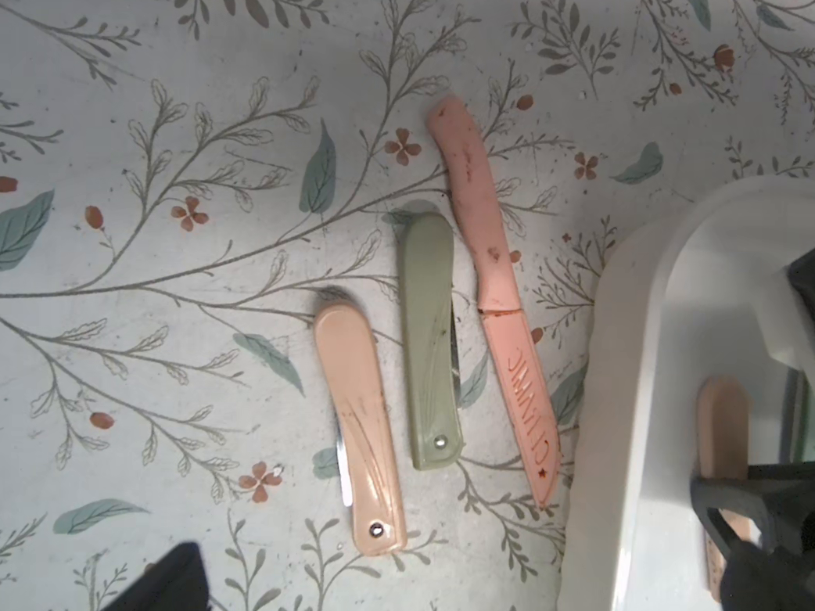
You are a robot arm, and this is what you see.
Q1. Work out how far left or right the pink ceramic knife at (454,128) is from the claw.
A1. left 0.1 in

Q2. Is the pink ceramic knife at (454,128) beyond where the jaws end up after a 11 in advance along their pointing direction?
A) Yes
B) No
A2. B) No

